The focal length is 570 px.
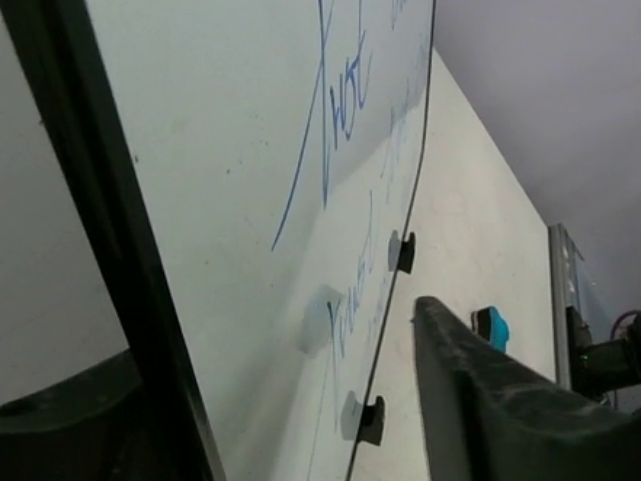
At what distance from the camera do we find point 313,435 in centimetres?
18.2

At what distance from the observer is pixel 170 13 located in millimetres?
68

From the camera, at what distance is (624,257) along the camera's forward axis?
0.951 metres

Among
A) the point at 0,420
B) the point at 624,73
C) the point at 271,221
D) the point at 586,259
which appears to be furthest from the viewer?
the point at 586,259

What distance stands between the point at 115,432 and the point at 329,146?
99 millimetres

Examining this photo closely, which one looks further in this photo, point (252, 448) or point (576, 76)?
point (576, 76)

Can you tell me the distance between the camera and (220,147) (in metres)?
0.085

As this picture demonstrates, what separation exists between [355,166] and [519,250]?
1.932 feet

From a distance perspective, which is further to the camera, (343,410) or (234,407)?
(343,410)

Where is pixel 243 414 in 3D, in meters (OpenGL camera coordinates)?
(-0.015, -0.033, -0.110)

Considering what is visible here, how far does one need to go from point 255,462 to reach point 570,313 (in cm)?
74.3

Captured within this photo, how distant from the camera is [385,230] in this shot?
30.5 centimetres

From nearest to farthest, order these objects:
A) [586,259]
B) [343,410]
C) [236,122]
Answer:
[236,122] < [343,410] < [586,259]

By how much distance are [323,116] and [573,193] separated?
86.3cm

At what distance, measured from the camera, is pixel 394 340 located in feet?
1.335

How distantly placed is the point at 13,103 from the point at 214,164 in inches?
7.91

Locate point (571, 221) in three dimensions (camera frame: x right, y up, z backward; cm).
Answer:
(42.0, 3.2, -93.3)

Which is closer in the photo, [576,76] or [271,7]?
[271,7]

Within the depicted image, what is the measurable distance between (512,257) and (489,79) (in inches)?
11.46

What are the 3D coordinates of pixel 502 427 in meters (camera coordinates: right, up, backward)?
(0.020, -0.021, -0.063)

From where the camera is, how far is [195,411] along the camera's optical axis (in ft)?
0.289

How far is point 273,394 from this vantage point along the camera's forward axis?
130mm

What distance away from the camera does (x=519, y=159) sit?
890 mm
